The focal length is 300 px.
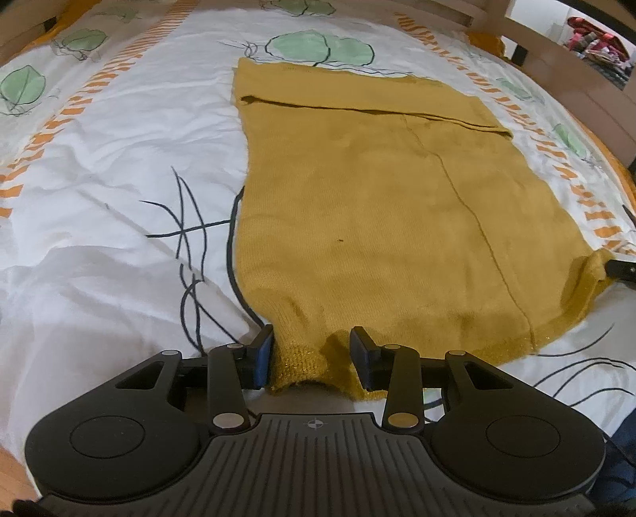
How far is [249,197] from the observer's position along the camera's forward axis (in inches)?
8.00

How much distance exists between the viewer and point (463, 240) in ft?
0.725

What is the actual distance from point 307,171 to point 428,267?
12.5cm

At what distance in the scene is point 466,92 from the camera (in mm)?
468

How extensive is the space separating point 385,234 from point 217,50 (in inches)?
20.23

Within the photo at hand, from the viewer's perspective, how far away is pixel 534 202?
0.270 m

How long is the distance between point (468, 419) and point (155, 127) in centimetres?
34.8

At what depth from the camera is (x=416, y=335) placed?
16.8 centimetres

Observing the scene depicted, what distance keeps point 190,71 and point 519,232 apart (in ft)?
1.636

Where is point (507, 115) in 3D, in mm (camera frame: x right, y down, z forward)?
(393, -307, 447)

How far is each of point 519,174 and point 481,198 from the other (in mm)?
122

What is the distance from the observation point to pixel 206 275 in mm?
172

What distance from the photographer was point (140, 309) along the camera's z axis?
0.116 metres

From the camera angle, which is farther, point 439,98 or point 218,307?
point 439,98

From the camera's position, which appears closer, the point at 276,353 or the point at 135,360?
the point at 135,360

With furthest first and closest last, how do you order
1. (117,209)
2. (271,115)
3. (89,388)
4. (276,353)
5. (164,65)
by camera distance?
1. (164,65)
2. (271,115)
3. (117,209)
4. (276,353)
5. (89,388)

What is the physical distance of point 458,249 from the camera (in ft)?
0.705

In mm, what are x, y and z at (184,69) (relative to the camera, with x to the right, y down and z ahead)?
(-211, -321, 367)

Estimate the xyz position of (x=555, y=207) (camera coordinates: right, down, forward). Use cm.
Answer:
(30.4, -7.5, 27.4)

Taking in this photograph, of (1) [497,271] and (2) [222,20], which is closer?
(1) [497,271]

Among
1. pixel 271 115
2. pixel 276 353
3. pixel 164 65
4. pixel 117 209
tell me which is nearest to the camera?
pixel 276 353

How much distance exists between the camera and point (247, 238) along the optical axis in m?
0.179

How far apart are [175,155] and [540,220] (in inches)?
14.91
